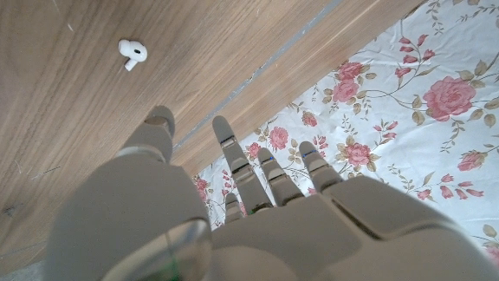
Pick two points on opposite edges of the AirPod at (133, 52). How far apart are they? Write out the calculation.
Physical span ≈ 2.1 cm
Edge pixels: (124, 56), (146, 48)
Apparent span = sqrt((146 - 124)^2 + (56 - 48)^2) = 23 px
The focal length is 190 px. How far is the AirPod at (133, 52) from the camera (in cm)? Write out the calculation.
Depth = focal length * physical span / apparent span = 190 * 2.1 / 23 = 17.3 cm
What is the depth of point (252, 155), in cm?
64.5
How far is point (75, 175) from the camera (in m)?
0.320
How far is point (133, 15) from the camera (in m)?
0.161
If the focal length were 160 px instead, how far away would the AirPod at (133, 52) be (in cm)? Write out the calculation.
Depth = focal length * physical span / apparent span = 160 * 2.1 / 23 = 14.6 cm
